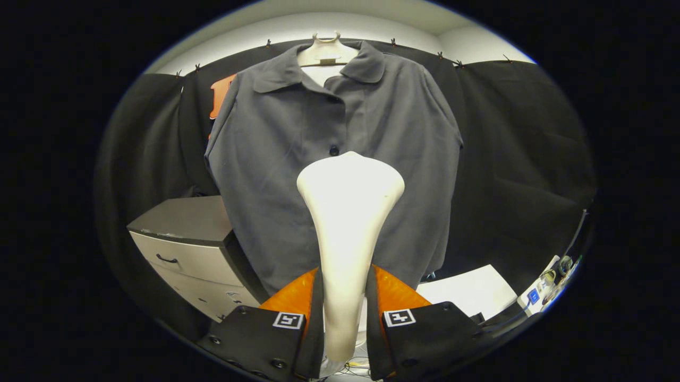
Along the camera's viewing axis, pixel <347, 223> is 0.136m out.
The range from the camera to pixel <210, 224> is 0.381m.
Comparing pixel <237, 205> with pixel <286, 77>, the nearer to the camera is pixel <286, 77>.
